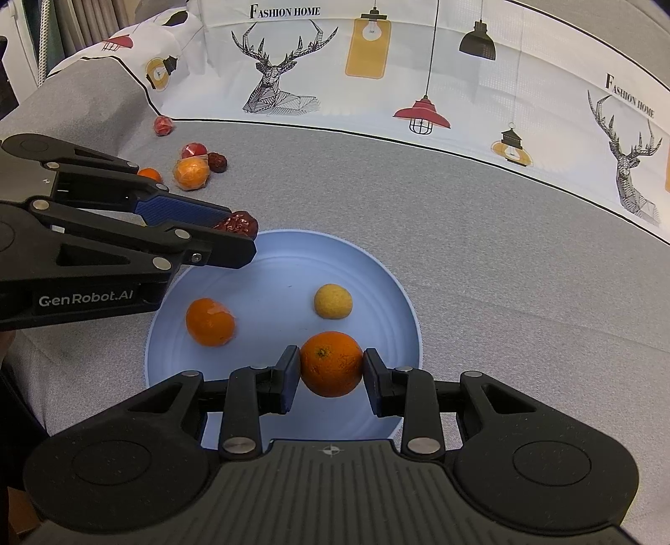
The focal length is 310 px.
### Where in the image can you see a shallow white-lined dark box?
This image doesn't seem to have a shallow white-lined dark box in it.

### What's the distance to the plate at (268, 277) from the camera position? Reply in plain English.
The plate at (268, 277) sits 10.2 inches from the camera.

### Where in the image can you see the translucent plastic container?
I can't see the translucent plastic container here.

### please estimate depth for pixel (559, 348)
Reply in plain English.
Pixel (559, 348) appears at a camera distance of 8.7 inches.

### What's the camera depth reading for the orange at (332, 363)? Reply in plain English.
The estimated depth of the orange at (332, 363) from the camera is 5.7 inches.

